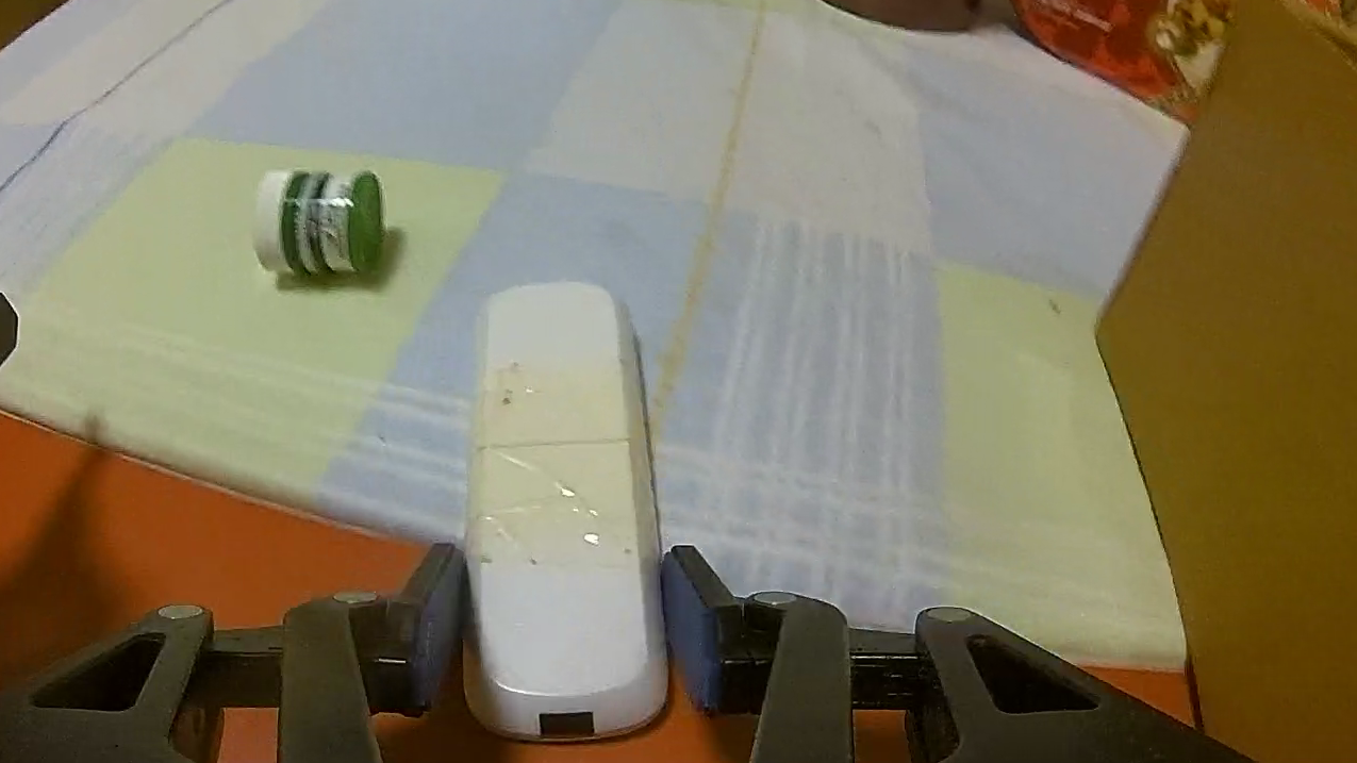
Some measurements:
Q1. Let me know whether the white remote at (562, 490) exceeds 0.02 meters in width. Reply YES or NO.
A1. YES.

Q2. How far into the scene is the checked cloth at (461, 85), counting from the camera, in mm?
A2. 313 millimeters.

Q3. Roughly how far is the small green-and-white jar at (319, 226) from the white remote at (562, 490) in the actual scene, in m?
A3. 0.115 meters.

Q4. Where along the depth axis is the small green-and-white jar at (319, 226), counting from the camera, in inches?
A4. 8.5 inches.

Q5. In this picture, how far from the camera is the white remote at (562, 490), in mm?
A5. 149 millimeters.

